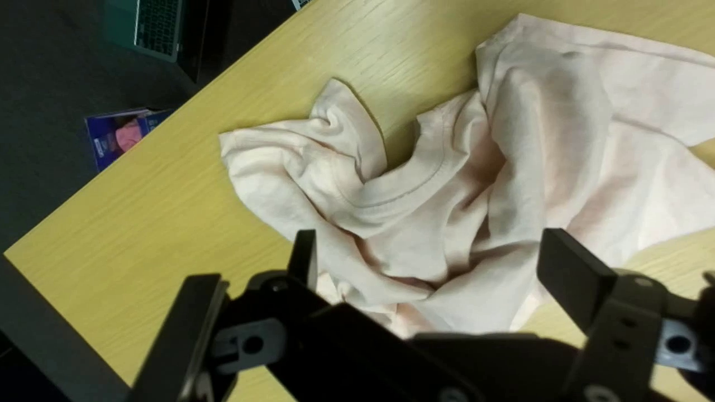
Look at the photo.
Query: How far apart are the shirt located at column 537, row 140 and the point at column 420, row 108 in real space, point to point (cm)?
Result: It's about 8.6 cm.
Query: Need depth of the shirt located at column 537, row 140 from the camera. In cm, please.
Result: Roughly 25.0 cm from the viewpoint.
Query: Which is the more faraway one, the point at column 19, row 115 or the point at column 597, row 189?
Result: The point at column 19, row 115 is further away.
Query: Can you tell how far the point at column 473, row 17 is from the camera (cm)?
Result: 27.2 cm.
